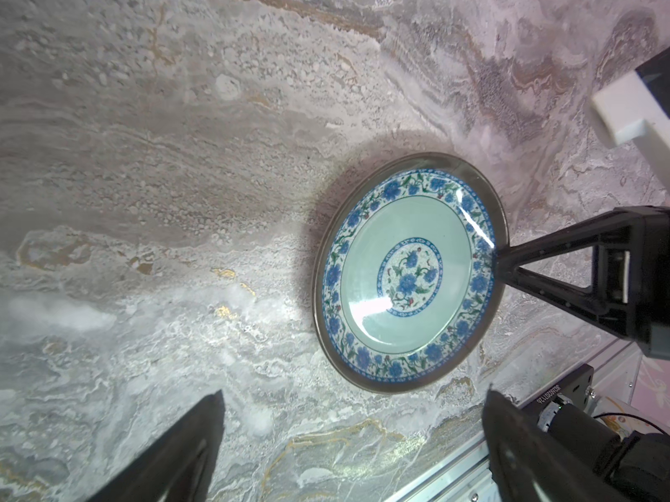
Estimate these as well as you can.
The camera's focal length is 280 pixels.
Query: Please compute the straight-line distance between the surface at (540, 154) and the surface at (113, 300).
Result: 31.2 centimeters
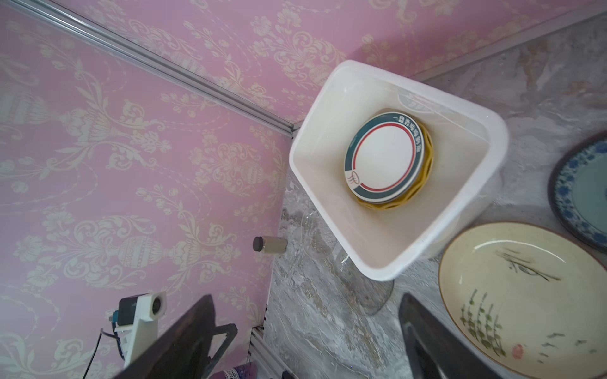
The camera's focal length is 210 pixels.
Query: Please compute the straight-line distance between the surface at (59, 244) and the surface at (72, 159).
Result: 18.4 centimeters
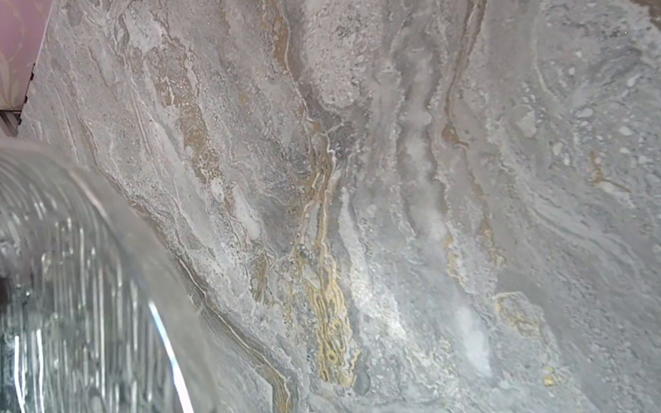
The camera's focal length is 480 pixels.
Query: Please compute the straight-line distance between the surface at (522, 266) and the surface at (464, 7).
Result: 12.0 centimeters
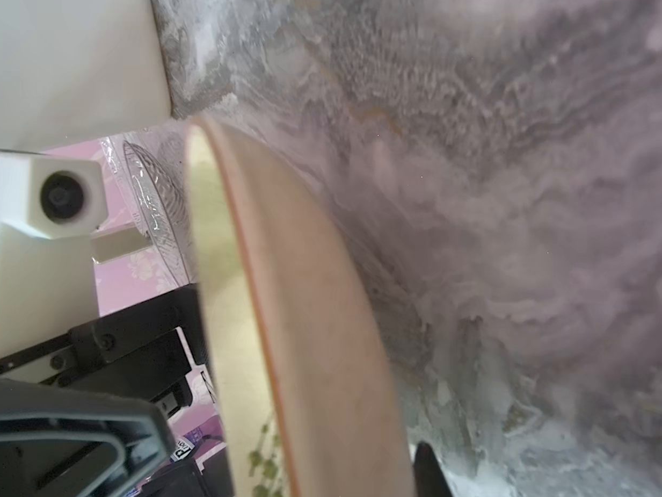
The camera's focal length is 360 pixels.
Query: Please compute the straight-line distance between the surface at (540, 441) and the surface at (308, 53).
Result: 13.1 centimeters
